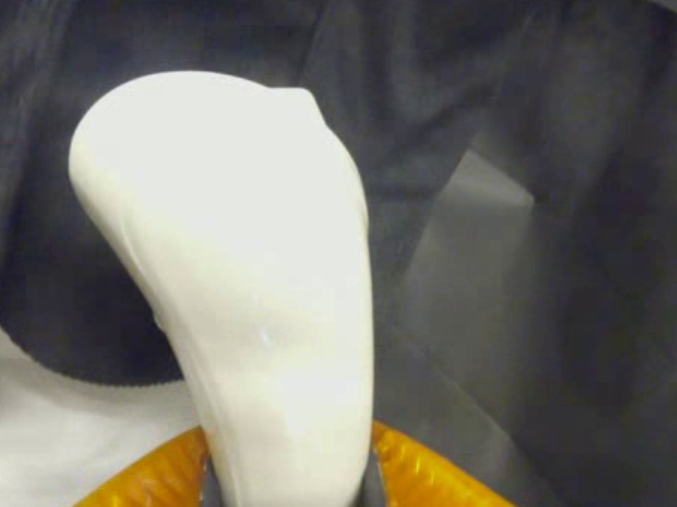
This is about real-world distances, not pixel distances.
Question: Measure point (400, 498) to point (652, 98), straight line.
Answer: 55.9 centimeters

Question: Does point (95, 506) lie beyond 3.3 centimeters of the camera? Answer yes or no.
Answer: yes

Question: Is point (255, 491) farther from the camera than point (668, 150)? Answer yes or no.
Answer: no

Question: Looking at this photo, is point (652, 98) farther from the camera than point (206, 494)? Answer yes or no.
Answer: yes

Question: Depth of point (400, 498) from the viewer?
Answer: 9.7 centimeters

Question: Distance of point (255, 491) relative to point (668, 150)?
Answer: 56.0 centimeters

